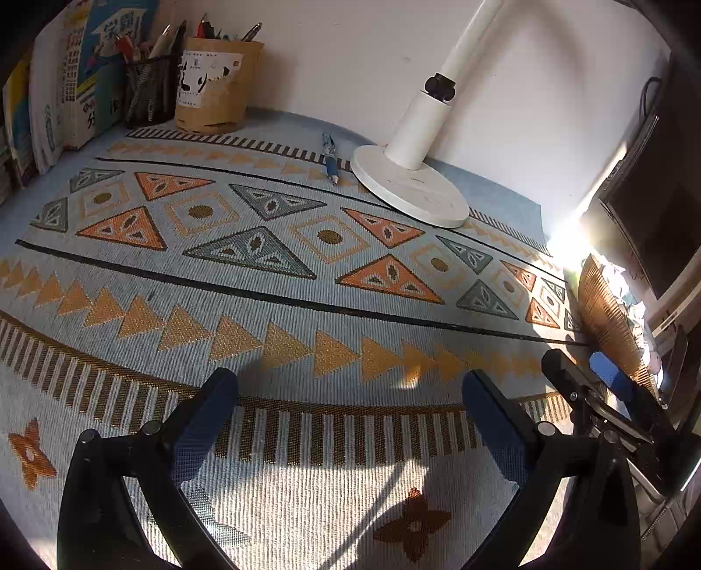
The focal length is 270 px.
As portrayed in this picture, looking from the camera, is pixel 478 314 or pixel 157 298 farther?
pixel 478 314

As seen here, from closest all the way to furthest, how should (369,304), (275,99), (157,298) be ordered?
(157,298)
(369,304)
(275,99)

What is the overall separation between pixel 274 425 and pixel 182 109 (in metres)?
0.328

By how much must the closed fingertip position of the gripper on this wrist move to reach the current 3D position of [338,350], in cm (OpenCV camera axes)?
(-0.5, -0.4, 1.3)

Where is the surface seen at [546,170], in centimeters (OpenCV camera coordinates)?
(37.4, -22.9, 36.2)

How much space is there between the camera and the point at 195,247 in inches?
5.93

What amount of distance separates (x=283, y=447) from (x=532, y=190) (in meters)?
0.554

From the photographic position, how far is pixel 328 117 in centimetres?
32.3

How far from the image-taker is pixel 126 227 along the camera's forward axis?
5.39 inches

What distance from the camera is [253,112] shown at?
30.0cm

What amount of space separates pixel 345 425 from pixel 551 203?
1.886 feet

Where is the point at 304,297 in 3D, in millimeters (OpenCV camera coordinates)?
(-25, 3, 157)

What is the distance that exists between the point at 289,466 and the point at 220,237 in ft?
0.465

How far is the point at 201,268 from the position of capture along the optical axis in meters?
0.143

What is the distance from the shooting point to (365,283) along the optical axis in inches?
7.16

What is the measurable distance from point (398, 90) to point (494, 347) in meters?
0.339

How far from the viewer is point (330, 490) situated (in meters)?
0.096

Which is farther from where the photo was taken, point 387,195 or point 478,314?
point 387,195

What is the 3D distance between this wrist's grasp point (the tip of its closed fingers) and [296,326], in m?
0.035

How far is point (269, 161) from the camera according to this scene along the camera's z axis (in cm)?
24.1

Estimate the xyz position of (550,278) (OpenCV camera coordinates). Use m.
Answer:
(0.317, -0.022, 0.332)

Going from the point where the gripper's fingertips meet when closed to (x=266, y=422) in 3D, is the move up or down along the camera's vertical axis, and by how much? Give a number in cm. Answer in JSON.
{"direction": "down", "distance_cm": 2.3}

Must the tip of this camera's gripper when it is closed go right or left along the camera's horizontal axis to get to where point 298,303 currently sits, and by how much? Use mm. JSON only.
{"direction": "left", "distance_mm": 28}

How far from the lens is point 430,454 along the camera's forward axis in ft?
0.398

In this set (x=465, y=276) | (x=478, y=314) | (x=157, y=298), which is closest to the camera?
(x=157, y=298)

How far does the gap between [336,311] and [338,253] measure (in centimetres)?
5.0

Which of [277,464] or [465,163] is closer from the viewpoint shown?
[277,464]
